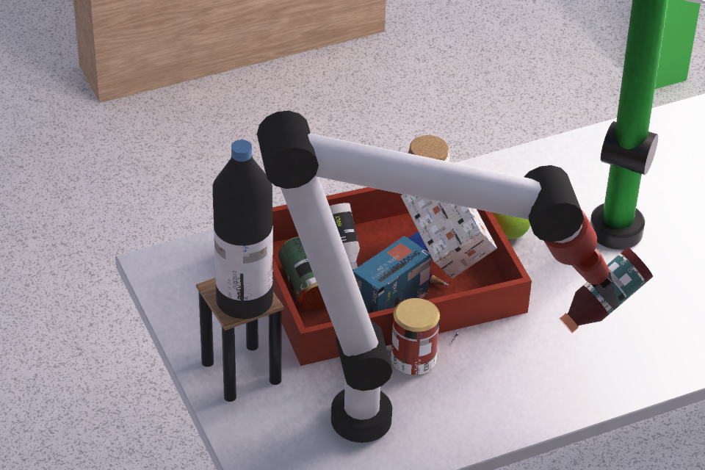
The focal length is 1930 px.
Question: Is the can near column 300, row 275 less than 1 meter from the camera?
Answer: No.

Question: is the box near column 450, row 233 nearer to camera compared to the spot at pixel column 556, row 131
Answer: Yes.

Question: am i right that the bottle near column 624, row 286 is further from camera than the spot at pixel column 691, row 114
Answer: No.

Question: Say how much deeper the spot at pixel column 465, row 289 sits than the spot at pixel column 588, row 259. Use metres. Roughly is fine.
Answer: About 0.5 meters.

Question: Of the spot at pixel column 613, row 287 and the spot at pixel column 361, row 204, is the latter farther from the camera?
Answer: Yes.

